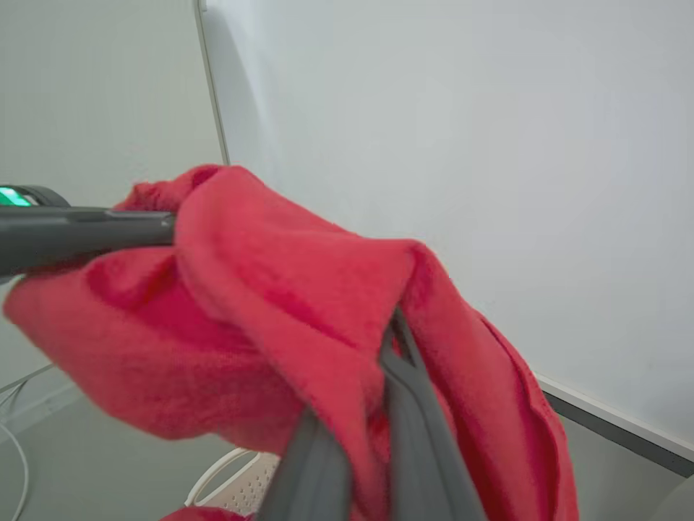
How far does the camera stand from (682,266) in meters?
0.436

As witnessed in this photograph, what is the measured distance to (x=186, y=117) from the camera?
787 mm

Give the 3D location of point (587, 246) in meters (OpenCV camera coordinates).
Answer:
(0.380, -0.024, 0.525)

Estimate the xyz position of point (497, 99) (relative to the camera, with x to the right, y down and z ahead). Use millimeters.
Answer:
(239, -258, 561)

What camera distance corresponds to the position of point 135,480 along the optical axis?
2.066 ft

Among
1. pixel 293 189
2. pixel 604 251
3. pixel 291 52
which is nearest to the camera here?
pixel 604 251

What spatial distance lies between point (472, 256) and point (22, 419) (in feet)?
3.049

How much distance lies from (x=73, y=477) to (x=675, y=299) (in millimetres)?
1012

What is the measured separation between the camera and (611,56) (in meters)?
0.432

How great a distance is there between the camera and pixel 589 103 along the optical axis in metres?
0.466

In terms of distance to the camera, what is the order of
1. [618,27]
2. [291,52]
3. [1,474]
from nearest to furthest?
[618,27], [1,474], [291,52]

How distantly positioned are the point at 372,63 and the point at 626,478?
35.34 inches

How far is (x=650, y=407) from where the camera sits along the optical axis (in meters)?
0.521

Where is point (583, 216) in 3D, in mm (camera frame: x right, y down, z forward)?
(364, -69, 516)

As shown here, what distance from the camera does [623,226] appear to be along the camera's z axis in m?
0.479

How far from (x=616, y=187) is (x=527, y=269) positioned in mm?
194

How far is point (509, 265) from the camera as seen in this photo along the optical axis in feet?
2.088

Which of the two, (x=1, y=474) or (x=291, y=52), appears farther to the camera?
(x=291, y=52)

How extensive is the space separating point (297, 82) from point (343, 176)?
24.9cm

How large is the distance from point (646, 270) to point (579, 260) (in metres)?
0.093

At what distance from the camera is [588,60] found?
1.481ft

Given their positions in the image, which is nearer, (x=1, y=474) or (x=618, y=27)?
(x=618, y=27)

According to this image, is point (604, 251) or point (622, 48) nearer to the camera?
point (622, 48)
